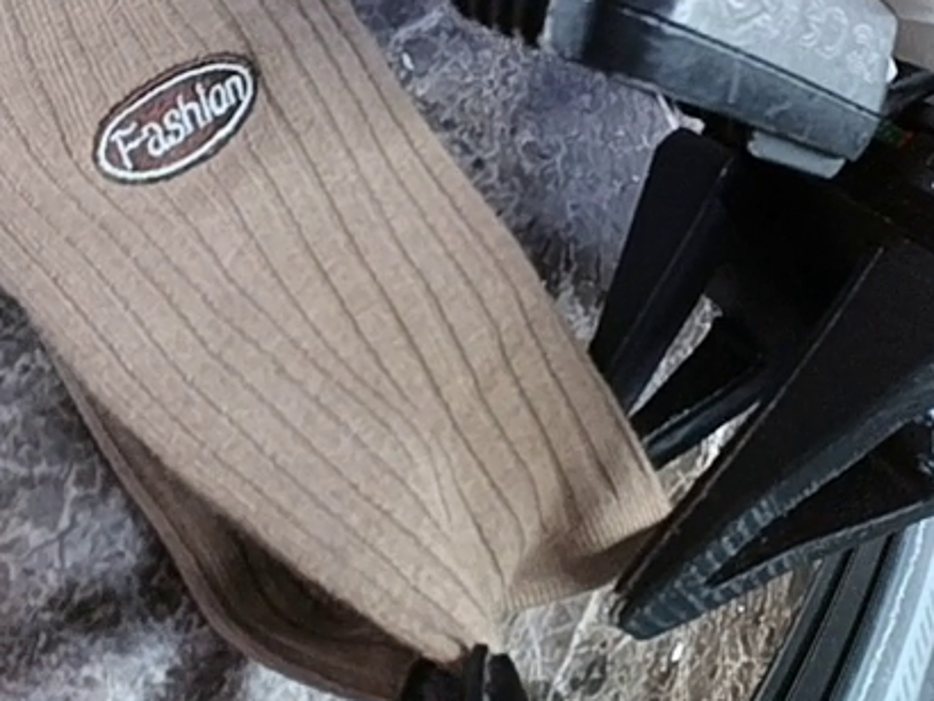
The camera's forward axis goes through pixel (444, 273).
To reach the sock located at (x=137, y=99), what x, y, z offset in centimeters should be added to the fingertip position? Axes are the camera's: x right, y down, z forward.
-4.5, -7.8, 0.9
With x right, y down, z forward as the camera axes, give the position of the small oval label relative to the gripper's fingertips in centimeters.
-3.9, -7.7, 1.2
